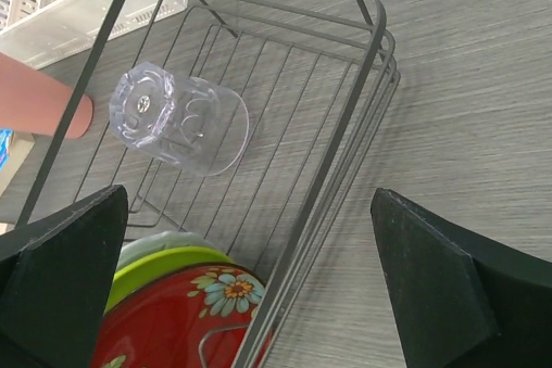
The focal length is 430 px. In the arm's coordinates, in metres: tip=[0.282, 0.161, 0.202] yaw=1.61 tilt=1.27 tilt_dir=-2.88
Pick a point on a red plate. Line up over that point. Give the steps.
Red plate: at (148, 360)
Where the gripper would land: (409, 244)
Error right in the image ≈ -0.146 m
Error up in the image ≈ -0.074 m
Image right, in the arm's axes = (cos(yaw), sin(yaw)) = (cos(1.61), sin(1.61)) = (-0.039, 0.999)
Image up, in the arm's axes = (-sin(yaw), cos(yaw)) = (-0.999, -0.039)
Move = error right × image right + error up × image up = -0.146 × (-0.039, 0.999) + (-0.074) × (-0.999, -0.039) = (0.080, -0.143) m
New position = tip + move = (0.282, 0.161) + (0.080, -0.143) = (0.362, 0.018) m
Distance to move = √(0.080² + (-0.143)²) = 0.164 m
Lined up before the move (within 0.02 m)? 0.164 ≥ 0.02, so no
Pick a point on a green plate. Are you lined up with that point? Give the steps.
Green plate: at (148, 268)
Where the gripper would land: (409, 244)
Error right in the image ≈ -0.129 m
Error up in the image ≈ -0.018 m
Image right, in the arm's axes = (cos(yaw), sin(yaw)) = (cos(1.61), sin(1.61)) = (-0.039, 0.999)
Image up, in the arm's axes = (-sin(yaw), cos(yaw)) = (-0.999, -0.039)
Move = error right × image right + error up × image up = -0.129 × (-0.039, 0.999) + (-0.018) × (-0.999, -0.039) = (0.023, -0.128) m
New position = tip + move = (0.282, 0.161) + (0.023, -0.128) = (0.305, 0.033) m
Distance to move = √(0.023² + (-0.128)²) = 0.130 m
Lined up (within 0.02 m)? 0.130 ≥ 0.02, so no
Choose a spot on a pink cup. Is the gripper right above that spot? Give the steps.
Pink cup: at (5, 94)
Where the gripper would land: (409, 244)
Error right in the image ≈ -0.362 m
Error up in the image ≈ 0.163 m
Image right, in the arm's axes = (cos(yaw), sin(yaw)) = (cos(1.61), sin(1.61)) = (-0.039, 0.999)
Image up, in the arm's axes = (-sin(yaw), cos(yaw)) = (-0.999, -0.039)
Move = error right × image right + error up × image up = -0.362 × (-0.039, 0.999) + 0.163 × (-0.999, -0.039) = (-0.149, -0.368) m
New position = tip + move = (0.282, 0.161) + (-0.149, -0.368) = (0.133, -0.207) m
Distance to move = √((-0.149)² + (-0.368)²) = 0.397 m
Lined up (within 0.02 m)? 0.397 ≥ 0.02, so no
